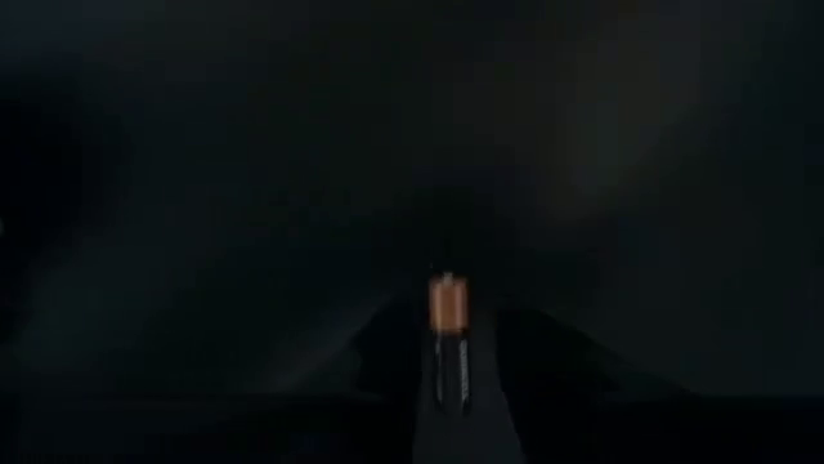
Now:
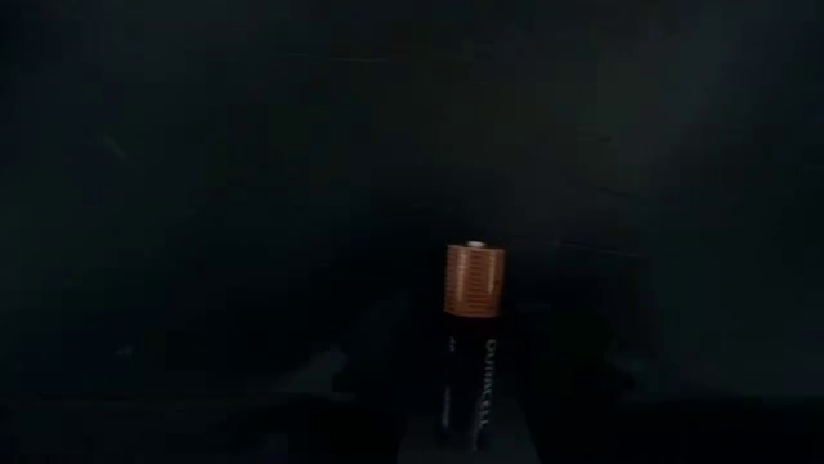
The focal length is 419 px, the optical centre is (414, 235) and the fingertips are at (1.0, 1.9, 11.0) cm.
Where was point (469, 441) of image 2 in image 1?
[458, 410]
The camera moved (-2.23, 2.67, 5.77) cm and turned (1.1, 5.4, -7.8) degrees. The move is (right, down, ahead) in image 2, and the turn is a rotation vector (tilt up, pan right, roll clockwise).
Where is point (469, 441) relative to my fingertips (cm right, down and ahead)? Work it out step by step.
In image 1: (458, 410)
Lens distortion: small
Corrected for the turn = (458, 410) rotated by (-1.1, -5.4, 7.8) degrees = (394, 421)
Shift in x = 394 - 469 = -75 px
Pixels from centre = 394 - 414 = -20 px
Depth = (focal length * move right - pixels from centre * move ahead) / shift = (419 * (-2.23) - (-20) * 5.77) / (-75) = (-934.37 - (-115.4)) / (-75) = -818.97 / (-75) = 10.9 cm
Right of the camera = (x - centre x) * depth / focal length = (469 - 414) * 10.9 / 419 = 1.4 cm
Down from the camera = (y - centre y) * depth / focal length = (441 - 235) * 10.9 / 419 = 5.4 cm
From the fingertips = (right, down, depth) - fingertips = (1.4, 5.4, 10.9) - (1.0, 1.9, 11.0) = (0.4, 3.5, -0.1) cm
Between the fingers? no
